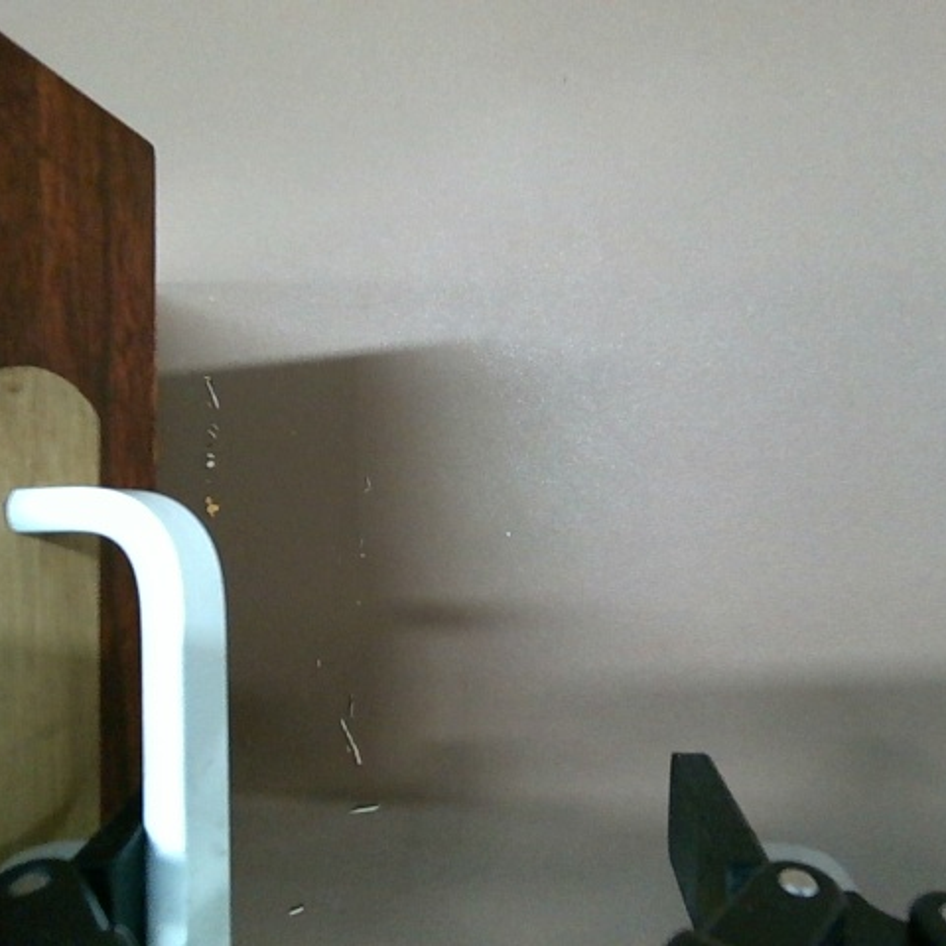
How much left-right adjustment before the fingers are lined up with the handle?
left: 4.0 cm
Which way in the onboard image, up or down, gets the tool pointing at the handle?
up
